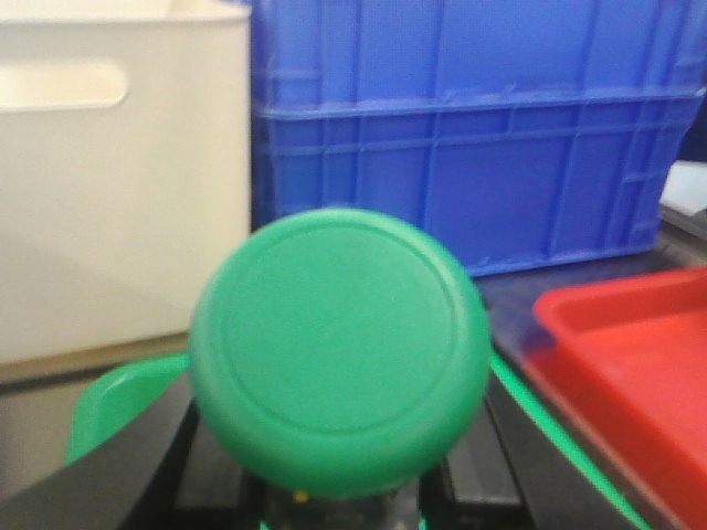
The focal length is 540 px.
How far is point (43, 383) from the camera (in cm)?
37.9
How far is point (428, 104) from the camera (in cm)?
43.0
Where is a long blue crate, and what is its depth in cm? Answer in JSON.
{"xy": [524, 184], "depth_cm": 49.4}
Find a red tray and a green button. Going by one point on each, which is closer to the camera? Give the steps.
Red tray: pixel (646, 331), depth ≈ 44.1 cm
Green button: pixel (339, 345), depth ≈ 7.0 cm
Comparison: 7.0 < 44.1
Answer: green button
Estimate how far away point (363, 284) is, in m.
0.074
